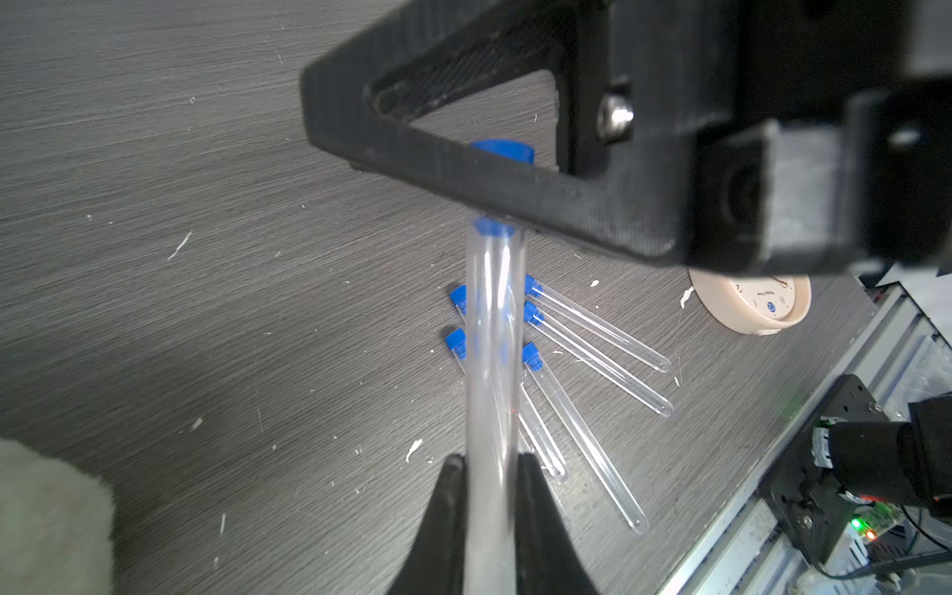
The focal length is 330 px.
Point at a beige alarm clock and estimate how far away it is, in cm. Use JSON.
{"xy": [755, 304], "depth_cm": 33.3}
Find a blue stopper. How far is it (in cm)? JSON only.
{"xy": [533, 358], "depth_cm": 26.8}
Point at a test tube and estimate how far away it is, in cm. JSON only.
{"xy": [553, 391], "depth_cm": 27.1}
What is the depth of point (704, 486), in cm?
28.5
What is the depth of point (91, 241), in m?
0.22
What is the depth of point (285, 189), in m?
0.27
